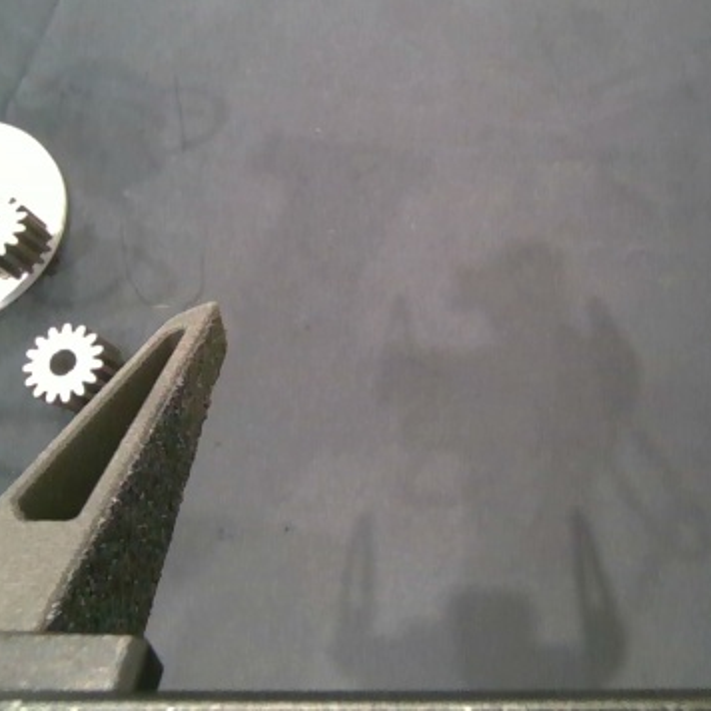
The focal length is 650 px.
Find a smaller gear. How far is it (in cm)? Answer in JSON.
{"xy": [74, 360], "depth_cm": 34.0}
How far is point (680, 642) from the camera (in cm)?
29.5
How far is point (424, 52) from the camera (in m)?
0.41
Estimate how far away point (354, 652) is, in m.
0.30
